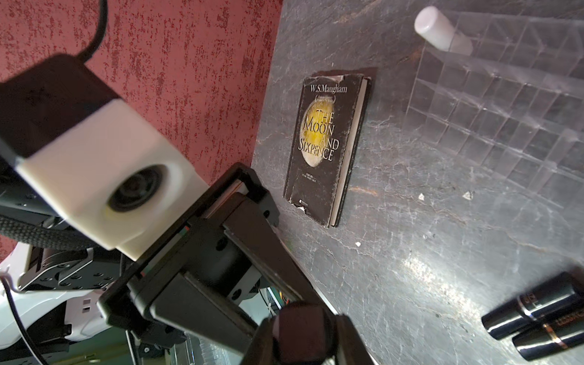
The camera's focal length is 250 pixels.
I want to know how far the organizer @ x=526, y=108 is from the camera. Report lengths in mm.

approximately 207 mm

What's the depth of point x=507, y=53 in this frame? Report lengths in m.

approximately 0.221 m

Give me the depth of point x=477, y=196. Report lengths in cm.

approximately 23.5 cm

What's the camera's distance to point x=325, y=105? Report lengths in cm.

approximately 40.5 cm

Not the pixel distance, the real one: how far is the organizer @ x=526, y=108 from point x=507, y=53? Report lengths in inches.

approximately 2.1 in

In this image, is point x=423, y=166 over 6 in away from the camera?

yes

